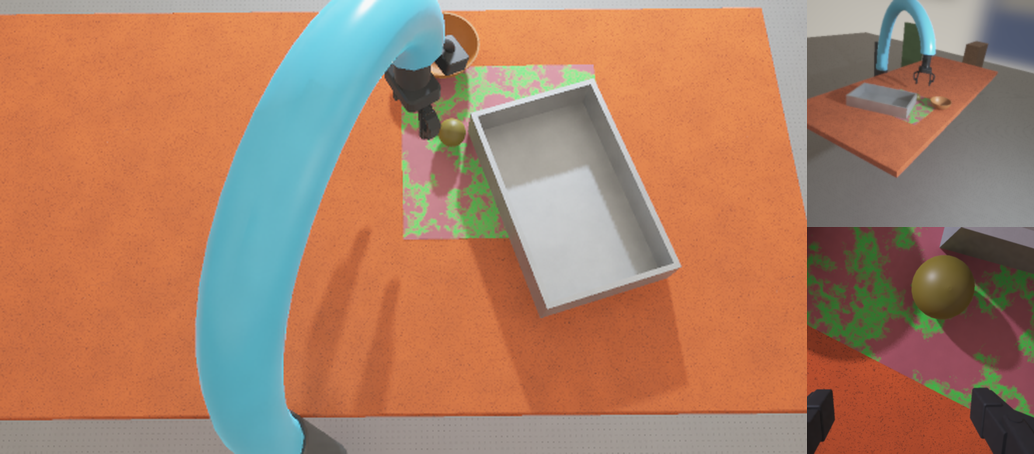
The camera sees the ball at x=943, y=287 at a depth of 127 mm.
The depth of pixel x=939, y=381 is 189 mm.
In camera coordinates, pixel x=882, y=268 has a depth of 161 mm.
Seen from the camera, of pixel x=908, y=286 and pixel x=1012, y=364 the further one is pixel x=1012, y=364.
